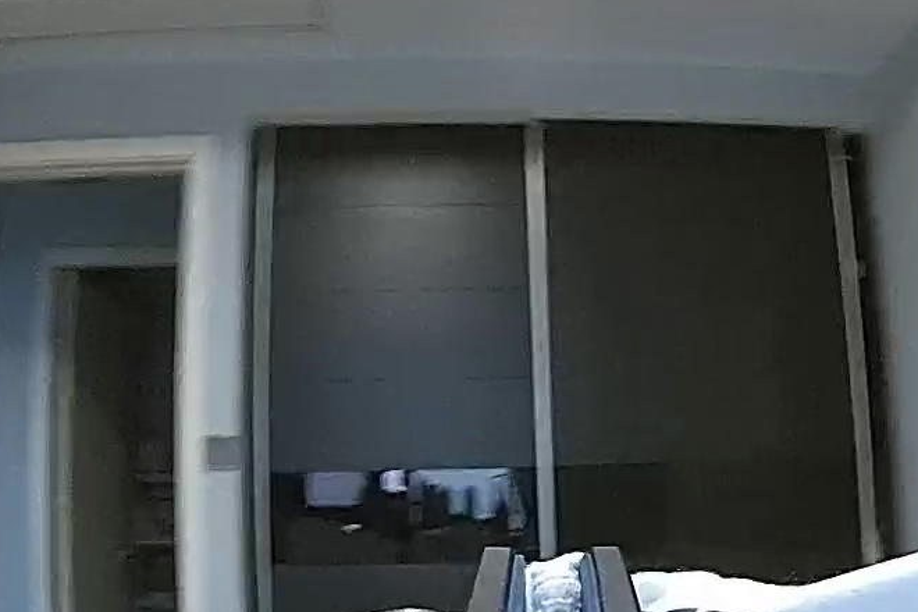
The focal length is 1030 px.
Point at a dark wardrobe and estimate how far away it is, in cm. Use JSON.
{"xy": [548, 340], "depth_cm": 248.2}
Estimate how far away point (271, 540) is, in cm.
228.4
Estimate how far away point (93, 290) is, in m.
3.12
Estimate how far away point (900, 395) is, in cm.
253.0
